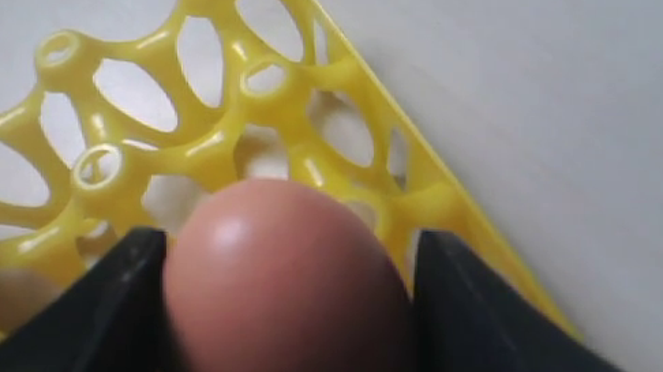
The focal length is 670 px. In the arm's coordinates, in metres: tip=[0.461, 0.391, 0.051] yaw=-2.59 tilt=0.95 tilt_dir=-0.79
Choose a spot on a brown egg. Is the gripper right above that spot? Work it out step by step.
Brown egg: pixel (289, 344)
Going straight down, the gripper lands at: (295, 277)
Error right in the picture: about 0.005 m
Error up in the picture: about -0.016 m
Picture right, in the arm's axes = (cos(yaw), sin(yaw)) = (cos(-2.59), sin(-2.59)) = (-0.852, -0.524)
Picture up, in the arm's axes = (-sin(yaw), cos(yaw)) = (0.524, -0.852)
Move = error right * picture right + error up * picture up = 0.005 * (-0.852, -0.524) + (-0.016) * (0.524, -0.852) = (-0.013, 0.011) m
Target = tip + move = (0.461, 0.391) + (-0.013, 0.011) = (0.448, 0.402) m
Length of the move = sqrt((-0.013)^2 + 0.011^2) = 0.017 m
Lined up (within 0.02 m)? 0.017 < 0.02, so yes
